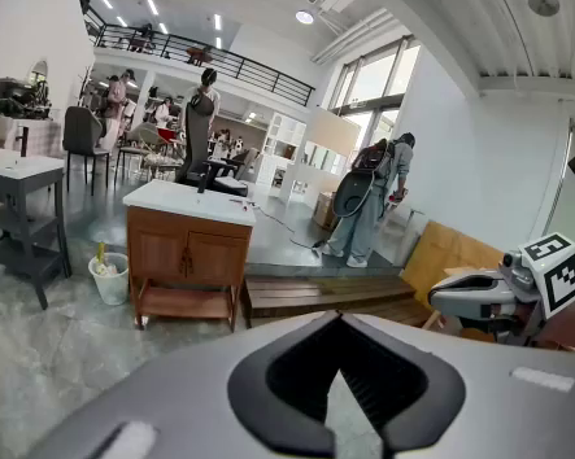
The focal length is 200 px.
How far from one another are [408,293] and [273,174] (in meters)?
4.309

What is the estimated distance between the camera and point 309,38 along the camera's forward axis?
5.077m

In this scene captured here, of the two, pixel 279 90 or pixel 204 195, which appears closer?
pixel 204 195

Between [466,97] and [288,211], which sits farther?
[288,211]

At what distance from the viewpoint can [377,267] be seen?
205.1cm

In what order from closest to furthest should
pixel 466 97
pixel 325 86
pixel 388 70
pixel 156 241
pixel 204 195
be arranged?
pixel 156 241
pixel 204 195
pixel 466 97
pixel 388 70
pixel 325 86

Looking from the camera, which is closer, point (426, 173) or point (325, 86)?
point (426, 173)

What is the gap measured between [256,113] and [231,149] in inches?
67.48

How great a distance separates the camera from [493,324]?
6.03 inches

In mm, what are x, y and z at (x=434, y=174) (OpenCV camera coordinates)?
(1840, -712, 1974)

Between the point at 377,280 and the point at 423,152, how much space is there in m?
1.886

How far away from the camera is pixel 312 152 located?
3691mm

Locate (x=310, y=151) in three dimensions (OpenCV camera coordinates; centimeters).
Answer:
(41.8, -155.1, 367.4)

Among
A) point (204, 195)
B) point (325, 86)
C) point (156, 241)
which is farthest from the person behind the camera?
point (325, 86)

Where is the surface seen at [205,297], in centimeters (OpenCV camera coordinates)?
(-57.7, 46.8, 134.3)

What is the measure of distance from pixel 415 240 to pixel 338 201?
1.289 meters

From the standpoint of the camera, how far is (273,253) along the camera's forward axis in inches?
71.39

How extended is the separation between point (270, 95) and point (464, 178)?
6.328 m

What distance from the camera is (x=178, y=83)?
5311 mm

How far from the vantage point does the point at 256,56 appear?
5261 mm

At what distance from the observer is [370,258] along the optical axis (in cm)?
225.8

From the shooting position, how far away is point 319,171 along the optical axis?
372.2 centimetres

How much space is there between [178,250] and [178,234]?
0.295ft
